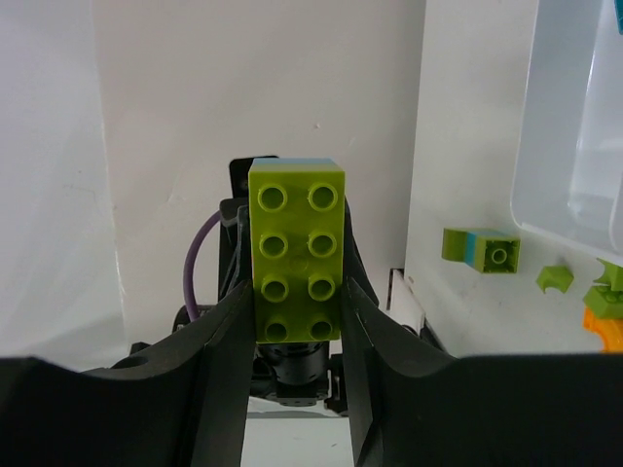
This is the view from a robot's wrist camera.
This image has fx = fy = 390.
Prompt: Is the lime green lego at 295,194 narrow enough to fit in a gripper that opens to 20 mm?
Response: No.

Prompt: Keeping the lime green brick at 602,301 where it is, which way must the lime green lego at 295,194 be moved to reach it, right or left?
Response: Right.

Prompt: The lime green lego at 295,194 stays put while the lime green brick at 602,301 is moved to it. Is that move closer to the camera or farther from the camera?
Response: Closer.

Prompt: Compared with the lime green brick at 602,301, is the lime green lego at 295,194 down or up in the picture?
Response: Up.

